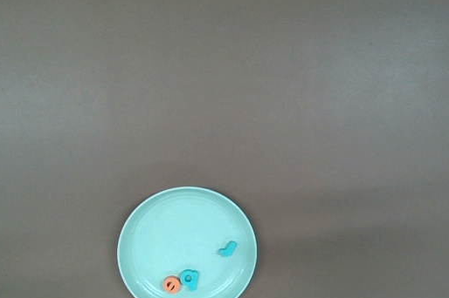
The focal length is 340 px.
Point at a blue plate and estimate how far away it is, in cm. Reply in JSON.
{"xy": [186, 227], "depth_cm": 50.0}
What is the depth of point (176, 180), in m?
0.49
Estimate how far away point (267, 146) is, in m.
0.49
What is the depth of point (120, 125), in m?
0.47
